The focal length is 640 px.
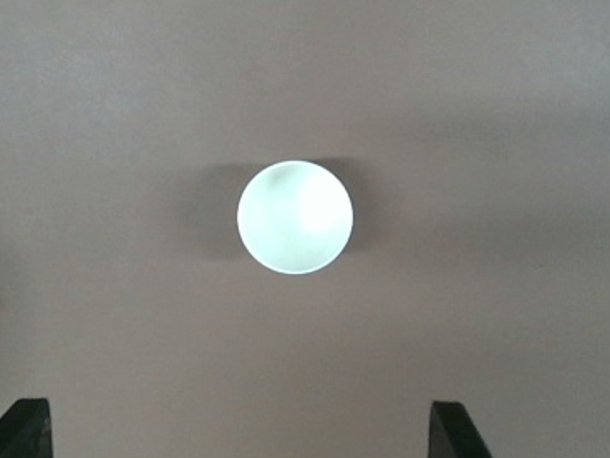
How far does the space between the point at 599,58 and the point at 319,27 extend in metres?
0.221

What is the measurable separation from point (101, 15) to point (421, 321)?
13.87 inches

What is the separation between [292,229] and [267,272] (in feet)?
0.307

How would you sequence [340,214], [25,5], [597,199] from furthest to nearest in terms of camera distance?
1. [597,199]
2. [25,5]
3. [340,214]

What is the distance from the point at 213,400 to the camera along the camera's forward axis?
1.786ft

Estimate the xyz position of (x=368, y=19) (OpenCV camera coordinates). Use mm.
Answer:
(49, -162, 489)

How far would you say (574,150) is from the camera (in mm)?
516

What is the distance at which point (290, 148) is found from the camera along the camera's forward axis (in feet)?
1.659

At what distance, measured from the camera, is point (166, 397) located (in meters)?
0.542

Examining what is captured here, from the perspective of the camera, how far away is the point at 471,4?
49.0 centimetres

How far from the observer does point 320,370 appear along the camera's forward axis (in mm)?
543

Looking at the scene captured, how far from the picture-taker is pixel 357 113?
1.649 feet

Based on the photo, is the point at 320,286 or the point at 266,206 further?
the point at 320,286

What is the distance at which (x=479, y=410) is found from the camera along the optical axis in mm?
556

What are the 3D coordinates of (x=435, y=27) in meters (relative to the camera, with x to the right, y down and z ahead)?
(0.100, -0.156, 0.492)

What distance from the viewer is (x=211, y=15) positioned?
48.3 centimetres

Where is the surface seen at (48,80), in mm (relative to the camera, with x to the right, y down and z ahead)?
(-200, -115, 487)

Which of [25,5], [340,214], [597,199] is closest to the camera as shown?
[340,214]

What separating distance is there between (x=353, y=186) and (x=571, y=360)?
236mm

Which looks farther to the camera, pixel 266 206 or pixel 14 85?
pixel 14 85

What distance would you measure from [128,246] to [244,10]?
208 millimetres

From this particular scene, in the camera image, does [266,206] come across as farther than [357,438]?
No

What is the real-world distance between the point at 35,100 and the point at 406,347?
35.9 centimetres
